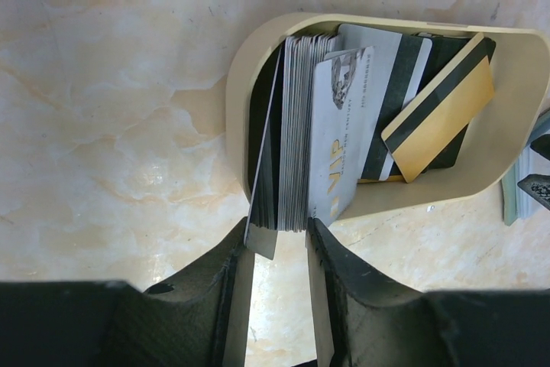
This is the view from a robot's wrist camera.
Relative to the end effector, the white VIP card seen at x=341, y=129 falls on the right.
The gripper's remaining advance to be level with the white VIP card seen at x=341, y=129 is 0.031 metres.
